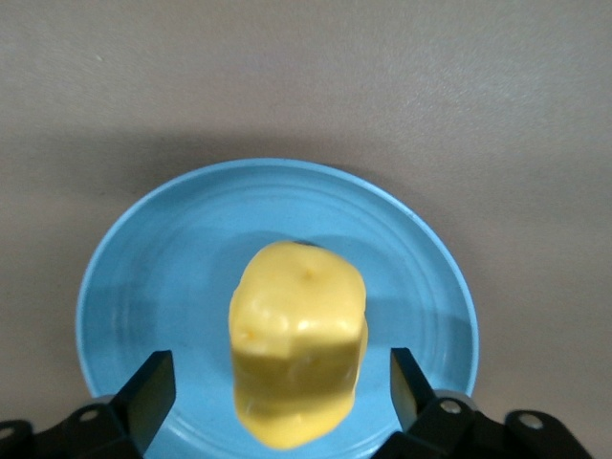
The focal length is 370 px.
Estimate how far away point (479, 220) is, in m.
0.18
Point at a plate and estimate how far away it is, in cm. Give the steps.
Pixel: (164, 270)
Endpoints: (77, 308), (473, 308)
Span in the image = 473 - 77 = 396 px
Actual span ≈ 18.9 cm
Depth = focal length × actual span / span in the image = 370 × 18.9 / 396 = 17.7 cm
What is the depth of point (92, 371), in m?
0.20
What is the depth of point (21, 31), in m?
0.17
